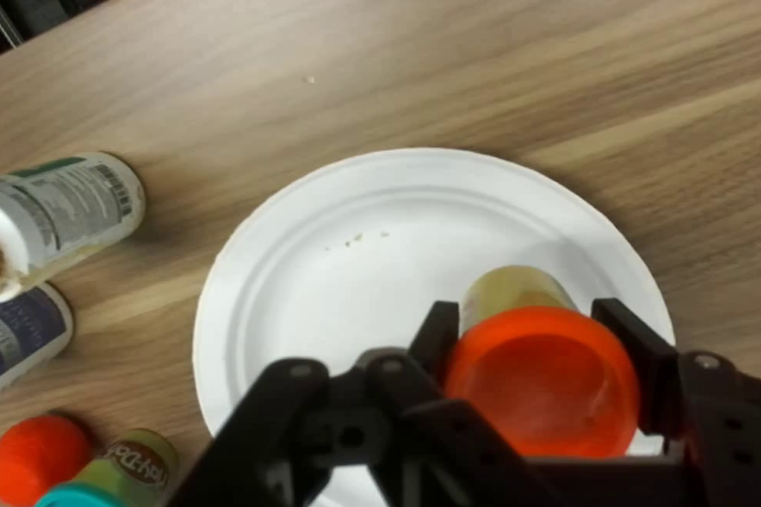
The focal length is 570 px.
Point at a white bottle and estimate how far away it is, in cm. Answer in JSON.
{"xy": [14, 225], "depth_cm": 19.3}
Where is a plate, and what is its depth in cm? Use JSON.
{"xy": [372, 241], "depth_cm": 26.0}
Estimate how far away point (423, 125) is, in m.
0.24
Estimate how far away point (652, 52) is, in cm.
22.2
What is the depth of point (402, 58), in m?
0.23
